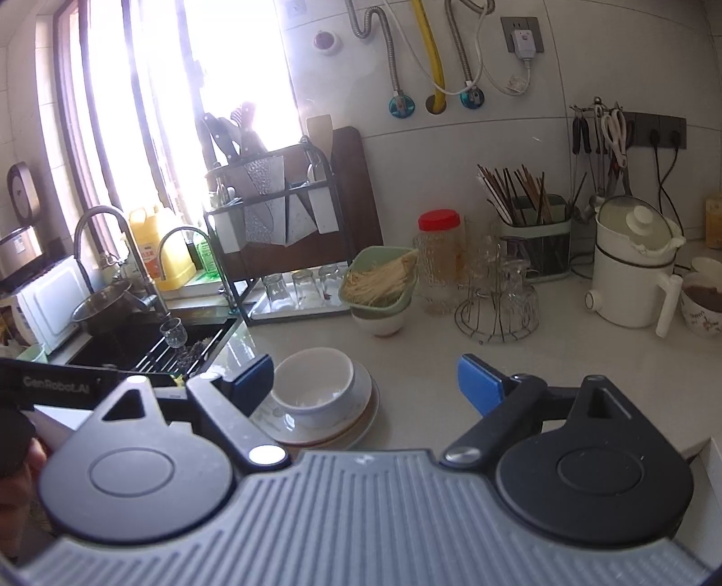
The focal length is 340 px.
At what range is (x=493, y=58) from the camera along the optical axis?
565 millimetres

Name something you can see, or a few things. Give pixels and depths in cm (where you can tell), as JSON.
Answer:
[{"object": "white bowl", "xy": [313, 382], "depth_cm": 47.6}, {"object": "sink", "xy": [154, 346], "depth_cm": 78.3}, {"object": "countertop", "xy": [428, 355], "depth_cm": 55.8}, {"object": "wire glass rack", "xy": [497, 310]}]

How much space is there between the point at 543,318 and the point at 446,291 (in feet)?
0.66

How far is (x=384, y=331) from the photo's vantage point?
59.8cm

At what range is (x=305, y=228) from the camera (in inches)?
26.44

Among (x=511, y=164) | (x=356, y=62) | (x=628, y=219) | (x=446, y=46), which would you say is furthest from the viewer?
(x=511, y=164)

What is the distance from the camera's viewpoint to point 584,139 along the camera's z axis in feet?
1.86

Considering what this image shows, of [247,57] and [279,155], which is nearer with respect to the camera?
[279,155]

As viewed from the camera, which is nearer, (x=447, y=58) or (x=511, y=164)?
(x=447, y=58)

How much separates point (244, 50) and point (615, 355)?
1.02 meters

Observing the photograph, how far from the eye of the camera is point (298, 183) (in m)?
0.63

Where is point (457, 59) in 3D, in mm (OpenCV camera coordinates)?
(192, -463, 571)

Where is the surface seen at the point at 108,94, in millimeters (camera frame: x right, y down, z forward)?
(-948, -679, 805)

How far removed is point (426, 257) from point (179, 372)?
682mm

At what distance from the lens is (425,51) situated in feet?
1.86

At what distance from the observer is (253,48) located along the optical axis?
2.091 ft

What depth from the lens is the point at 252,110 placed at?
0.54 m

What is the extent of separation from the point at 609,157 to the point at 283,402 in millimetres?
756
